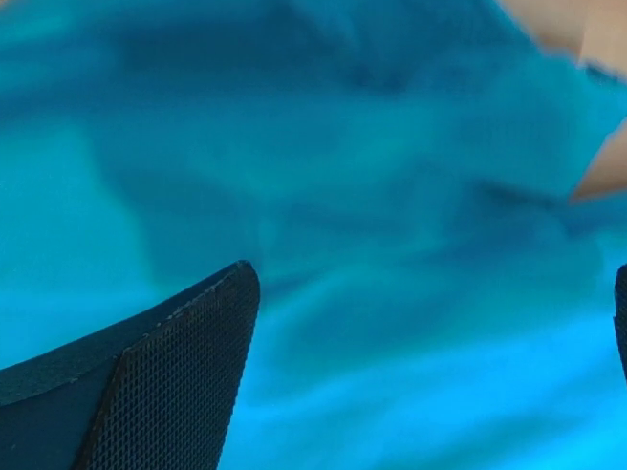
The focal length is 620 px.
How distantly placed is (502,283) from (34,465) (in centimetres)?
13.8

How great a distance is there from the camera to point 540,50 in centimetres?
14.9

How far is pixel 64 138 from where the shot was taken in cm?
15.9

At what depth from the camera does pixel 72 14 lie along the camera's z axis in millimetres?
146

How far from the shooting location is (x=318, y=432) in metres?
0.210

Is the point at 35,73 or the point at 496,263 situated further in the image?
the point at 496,263

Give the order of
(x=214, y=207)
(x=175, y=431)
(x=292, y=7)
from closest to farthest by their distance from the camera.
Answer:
(x=175, y=431)
(x=292, y=7)
(x=214, y=207)

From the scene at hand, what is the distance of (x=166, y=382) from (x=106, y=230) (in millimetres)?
74

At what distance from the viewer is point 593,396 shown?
0.206m

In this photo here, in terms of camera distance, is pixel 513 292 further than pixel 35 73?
Yes

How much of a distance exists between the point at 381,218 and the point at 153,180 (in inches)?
2.33

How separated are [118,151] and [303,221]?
4.8cm

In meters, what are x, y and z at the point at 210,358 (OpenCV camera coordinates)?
(-0.019, 0.023, 0.126)

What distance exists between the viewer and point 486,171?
0.165 meters

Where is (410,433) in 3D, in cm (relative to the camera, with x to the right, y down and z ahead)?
(3.3, 6.7, 21.2)

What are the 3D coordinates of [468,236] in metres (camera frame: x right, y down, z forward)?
(0.045, 0.001, 0.177)

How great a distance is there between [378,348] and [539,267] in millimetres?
55

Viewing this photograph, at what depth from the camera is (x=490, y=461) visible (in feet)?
0.715

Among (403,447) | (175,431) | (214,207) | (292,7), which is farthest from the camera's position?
(403,447)

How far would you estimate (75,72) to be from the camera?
0.499ft

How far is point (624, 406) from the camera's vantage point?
20.9 cm

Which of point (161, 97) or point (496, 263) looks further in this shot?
point (496, 263)

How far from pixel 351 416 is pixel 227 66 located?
118 mm
